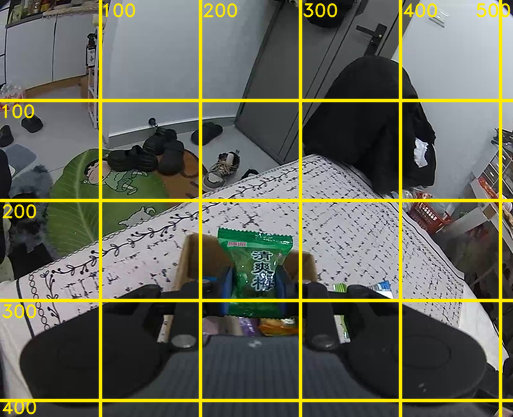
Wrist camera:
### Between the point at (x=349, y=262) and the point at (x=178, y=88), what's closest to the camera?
point at (x=349, y=262)

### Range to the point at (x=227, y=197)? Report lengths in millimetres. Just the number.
446

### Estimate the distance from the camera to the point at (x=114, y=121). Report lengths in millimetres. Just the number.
1040

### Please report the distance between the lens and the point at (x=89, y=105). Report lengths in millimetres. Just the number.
1175

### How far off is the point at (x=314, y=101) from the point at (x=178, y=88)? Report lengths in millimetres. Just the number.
769

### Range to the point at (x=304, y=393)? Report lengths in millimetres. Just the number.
41

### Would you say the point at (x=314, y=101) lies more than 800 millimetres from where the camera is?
Yes.

